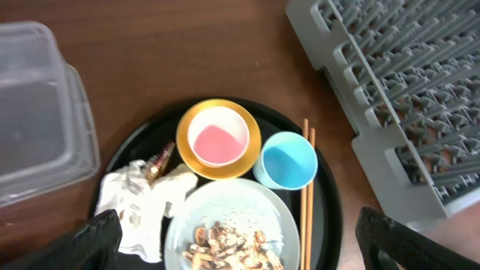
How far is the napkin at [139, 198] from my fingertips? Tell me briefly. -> Around 256 millimeters, I'd say.
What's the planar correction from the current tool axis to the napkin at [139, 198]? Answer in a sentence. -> It's 130 millimeters left and 137 millimeters down in the gripper's frame.
